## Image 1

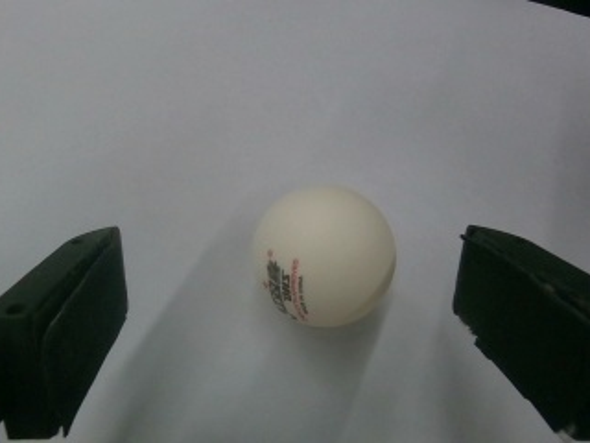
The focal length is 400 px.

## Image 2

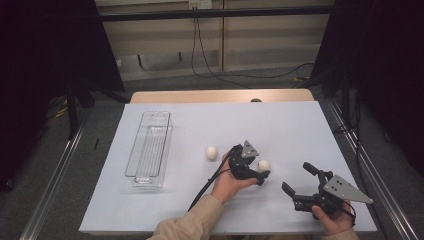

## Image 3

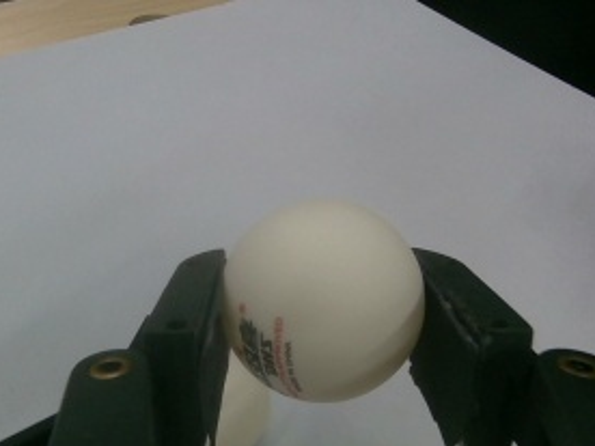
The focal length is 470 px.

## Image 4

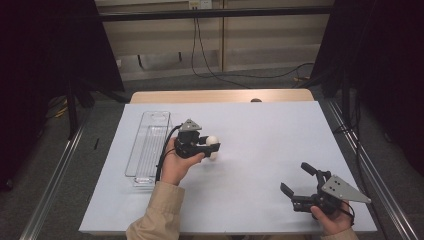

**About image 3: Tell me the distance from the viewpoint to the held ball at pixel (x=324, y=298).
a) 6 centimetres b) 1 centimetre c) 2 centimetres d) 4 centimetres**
a) 6 centimetres

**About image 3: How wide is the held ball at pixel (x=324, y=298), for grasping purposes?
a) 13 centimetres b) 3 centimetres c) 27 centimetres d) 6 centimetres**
b) 3 centimetres

